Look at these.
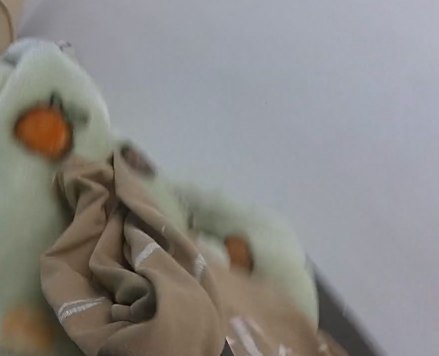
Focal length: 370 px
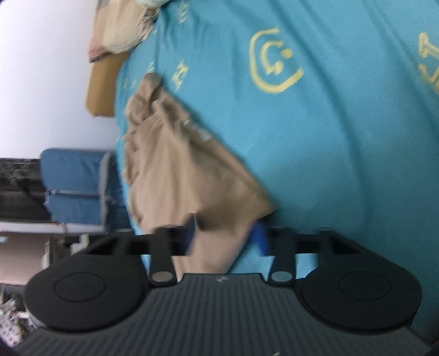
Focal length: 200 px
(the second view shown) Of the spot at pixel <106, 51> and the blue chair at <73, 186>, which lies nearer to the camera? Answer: the spot at pixel <106, 51>
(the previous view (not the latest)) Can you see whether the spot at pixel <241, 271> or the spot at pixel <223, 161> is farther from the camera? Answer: the spot at pixel <223, 161>
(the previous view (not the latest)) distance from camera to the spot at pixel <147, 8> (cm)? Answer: 68.6 cm
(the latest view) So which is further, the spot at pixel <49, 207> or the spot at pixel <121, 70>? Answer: the spot at pixel <49, 207>
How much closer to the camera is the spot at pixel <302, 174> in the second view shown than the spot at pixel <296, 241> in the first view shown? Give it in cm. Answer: 31.0 cm
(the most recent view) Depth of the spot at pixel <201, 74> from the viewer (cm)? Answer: 26.1 cm
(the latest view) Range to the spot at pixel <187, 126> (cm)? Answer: 23.2 cm
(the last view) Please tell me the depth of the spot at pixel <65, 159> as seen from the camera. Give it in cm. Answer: 107.9 cm
